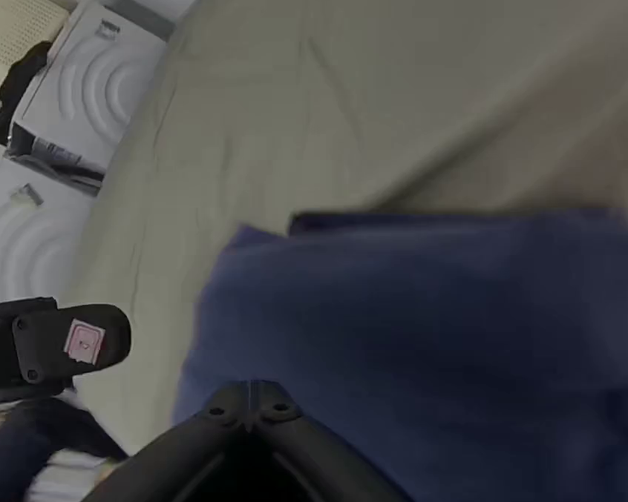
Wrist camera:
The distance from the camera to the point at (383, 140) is 240 mm.
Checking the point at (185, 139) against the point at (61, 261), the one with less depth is the point at (185, 139).
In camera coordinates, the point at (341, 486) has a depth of 70 mm.
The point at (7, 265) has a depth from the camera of 953 mm.
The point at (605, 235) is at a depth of 129 mm.
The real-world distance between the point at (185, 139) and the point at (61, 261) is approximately 761 mm.
